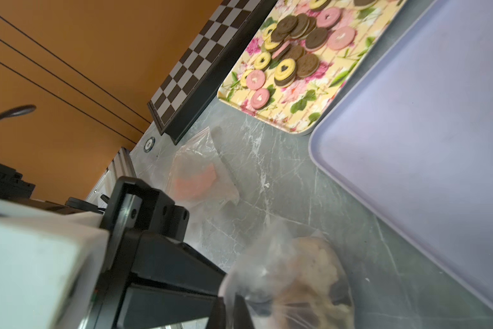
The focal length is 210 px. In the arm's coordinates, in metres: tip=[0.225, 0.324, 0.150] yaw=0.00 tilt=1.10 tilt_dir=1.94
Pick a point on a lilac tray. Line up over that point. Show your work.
Lilac tray: pixel (427, 142)
Going straight down, the gripper lands at: (230, 308)
Gap right in the image ≈ 0.119 m
Gap up in the image ≈ 0.121 m
Image right, in the arm's axes = (cos(yaw), sin(yaw)) = (cos(0.00), sin(0.00)) = (1.000, 0.000)
Image up, in the arm's axes = (-sin(yaw), cos(yaw)) = (0.000, 1.000)
Move = gap right × image right + gap up × image up = 0.119 × (1.000, 0.000) + 0.121 × (0.000, 1.000) = (0.119, 0.121) m
New position = tip + move = (0.225, 0.324) + (0.119, 0.121) = (0.344, 0.445) m
Distance to move = √(0.119² + 0.121²) = 0.170 m
Already lined up (within 0.02 m)? 0.170 ≥ 0.02, so no
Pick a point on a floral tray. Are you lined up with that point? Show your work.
Floral tray: pixel (294, 109)
Going straight down, the gripper lands at: (230, 308)
Gap right in the image ≈ 0.015 m
Gap up in the image ≈ 0.222 m
Image right, in the arm's axes = (cos(yaw), sin(yaw)) = (cos(0.00), sin(0.00)) = (1.000, 0.000)
Image up, in the arm's axes = (-sin(yaw), cos(yaw)) = (0.000, 1.000)
Move = gap right × image right + gap up × image up = 0.015 × (1.000, 0.000) + 0.222 × (0.000, 1.000) = (0.015, 0.222) m
New position = tip + move = (0.225, 0.324) + (0.015, 0.222) = (0.240, 0.546) m
Distance to move = √(0.015² + 0.222²) = 0.223 m
Lined up (within 0.02 m)? 0.223 ≥ 0.02, so no
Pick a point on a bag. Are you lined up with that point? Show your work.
Bag: pixel (201, 187)
Going straight down, the gripper lands at: (230, 308)
Gap right in the image ≈ -0.149 m
Gap up in the image ≈ 0.164 m
Image right, in the arm's axes = (cos(yaw), sin(yaw)) = (cos(0.00), sin(0.00)) = (1.000, 0.000)
Image up, in the arm's axes = (-sin(yaw), cos(yaw)) = (0.000, 1.000)
Move = gap right × image right + gap up × image up = -0.149 × (1.000, 0.000) + 0.164 × (0.000, 1.000) = (-0.149, 0.164) m
New position = tip + move = (0.225, 0.324) + (-0.149, 0.164) = (0.076, 0.488) m
Distance to move = √((-0.149)² + 0.164²) = 0.222 m
Lined up (within 0.02 m)? 0.222 ≥ 0.02, so no
